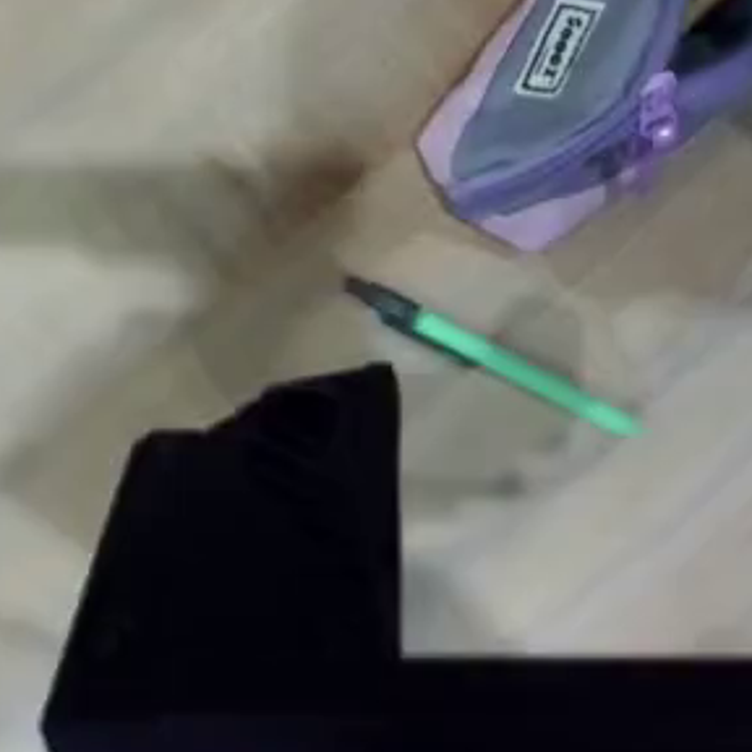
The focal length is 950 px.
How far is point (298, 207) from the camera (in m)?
0.378
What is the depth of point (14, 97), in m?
0.352
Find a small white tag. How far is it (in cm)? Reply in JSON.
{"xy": [573, 16], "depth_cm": 34.4}
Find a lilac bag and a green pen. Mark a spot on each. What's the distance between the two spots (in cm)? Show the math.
Lilac bag: pixel (586, 100), depth ≈ 32.2 cm
Green pen: pixel (421, 325), depth ≈ 38.3 cm
Difference across the image ≈ 9.3 cm
Depth difference = 38.3 - 32.2 = 6.1 cm
Straight-line distance = √(difference across the image² + depth difference²) = √(9.3² + 6.1²) = 11.1 cm
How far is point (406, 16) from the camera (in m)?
0.386
